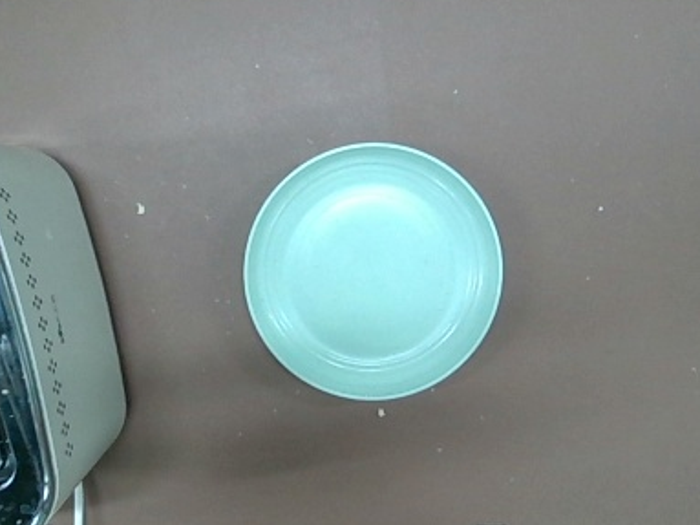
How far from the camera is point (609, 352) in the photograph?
0.58 meters

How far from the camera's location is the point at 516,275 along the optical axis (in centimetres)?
57.5

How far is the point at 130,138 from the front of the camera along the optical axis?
548mm

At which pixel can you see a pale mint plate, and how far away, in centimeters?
(373, 271), 56.1 centimeters

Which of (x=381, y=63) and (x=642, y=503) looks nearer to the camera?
(x=381, y=63)

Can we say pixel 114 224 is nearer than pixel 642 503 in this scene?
Yes

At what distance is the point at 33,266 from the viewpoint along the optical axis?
1.367 ft

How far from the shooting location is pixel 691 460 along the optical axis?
59.7 cm

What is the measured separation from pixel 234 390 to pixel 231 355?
0.095ft

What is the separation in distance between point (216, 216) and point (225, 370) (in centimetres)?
12.4

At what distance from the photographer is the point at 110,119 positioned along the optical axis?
54.6cm

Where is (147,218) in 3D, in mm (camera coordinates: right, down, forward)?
(-161, -35, 554)

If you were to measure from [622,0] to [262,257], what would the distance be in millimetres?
342

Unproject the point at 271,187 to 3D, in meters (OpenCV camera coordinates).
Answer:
(-0.062, -0.059, 0.558)

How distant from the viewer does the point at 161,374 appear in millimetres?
566

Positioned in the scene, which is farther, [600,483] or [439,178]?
[600,483]

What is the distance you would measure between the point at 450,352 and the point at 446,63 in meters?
0.23

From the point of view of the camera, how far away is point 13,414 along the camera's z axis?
1.255 ft

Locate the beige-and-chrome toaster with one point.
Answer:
(61, 319)
